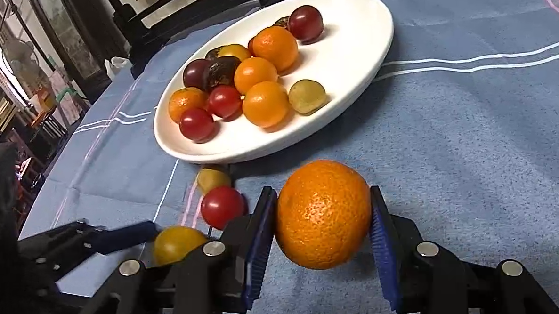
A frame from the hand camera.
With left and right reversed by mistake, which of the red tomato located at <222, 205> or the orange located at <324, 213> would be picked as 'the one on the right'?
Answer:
the red tomato
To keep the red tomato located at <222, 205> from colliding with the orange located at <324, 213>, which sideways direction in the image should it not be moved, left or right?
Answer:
right
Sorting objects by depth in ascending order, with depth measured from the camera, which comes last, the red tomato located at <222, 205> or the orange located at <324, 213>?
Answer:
the red tomato
